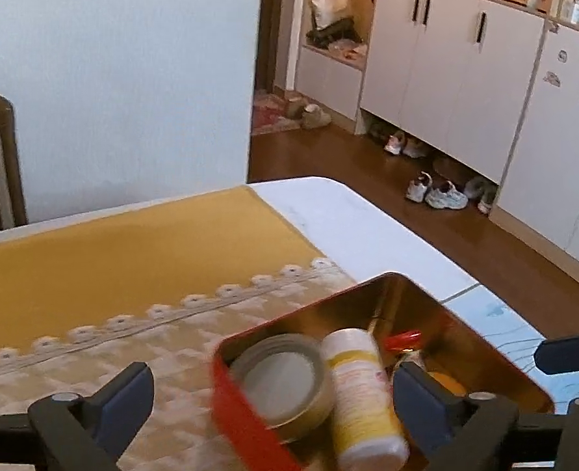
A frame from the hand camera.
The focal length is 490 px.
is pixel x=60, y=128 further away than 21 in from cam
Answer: Yes
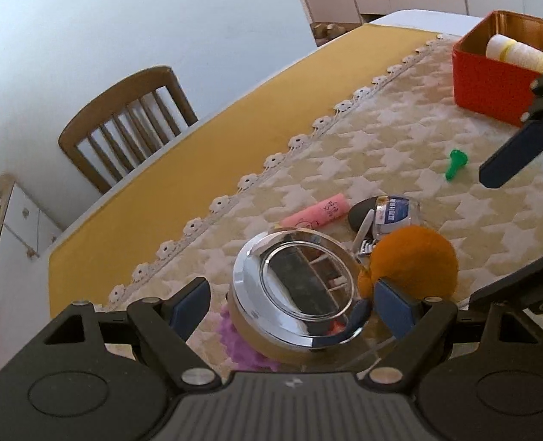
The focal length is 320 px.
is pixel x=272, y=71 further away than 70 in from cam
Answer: No
